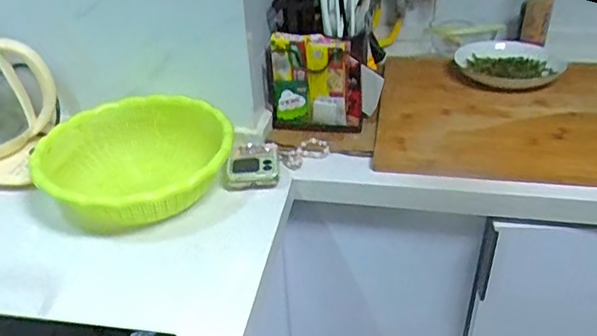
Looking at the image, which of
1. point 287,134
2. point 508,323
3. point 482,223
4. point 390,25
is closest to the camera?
point 482,223

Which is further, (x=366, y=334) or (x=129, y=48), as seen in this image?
(x=366, y=334)

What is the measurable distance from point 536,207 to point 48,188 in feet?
2.190

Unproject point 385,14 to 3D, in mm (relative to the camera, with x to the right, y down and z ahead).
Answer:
(198, -348, 1222)

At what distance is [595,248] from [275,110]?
0.561 metres

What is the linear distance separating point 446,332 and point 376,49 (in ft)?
1.906

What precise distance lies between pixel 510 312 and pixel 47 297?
800mm

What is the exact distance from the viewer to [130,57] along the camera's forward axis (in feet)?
2.983

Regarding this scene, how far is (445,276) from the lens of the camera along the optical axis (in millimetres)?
960

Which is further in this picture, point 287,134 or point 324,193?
point 287,134

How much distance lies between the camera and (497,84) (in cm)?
103.6

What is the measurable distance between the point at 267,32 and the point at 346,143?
0.223 meters

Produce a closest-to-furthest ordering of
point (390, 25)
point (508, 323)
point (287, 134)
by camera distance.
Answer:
point (287, 134), point (508, 323), point (390, 25)

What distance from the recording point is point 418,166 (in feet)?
2.714

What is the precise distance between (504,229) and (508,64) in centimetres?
44.1

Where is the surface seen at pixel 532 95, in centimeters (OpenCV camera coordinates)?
(43.4, -13.4, 100.1)

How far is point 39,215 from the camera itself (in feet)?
2.522

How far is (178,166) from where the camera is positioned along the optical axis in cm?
83.8

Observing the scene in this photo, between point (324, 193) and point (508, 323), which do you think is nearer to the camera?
point (324, 193)

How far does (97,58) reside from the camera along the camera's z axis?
0.928 m

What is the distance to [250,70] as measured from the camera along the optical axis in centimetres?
86.5

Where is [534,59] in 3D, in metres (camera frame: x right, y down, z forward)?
(0.522, -0.241, 1.194)

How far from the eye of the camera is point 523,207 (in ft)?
2.547
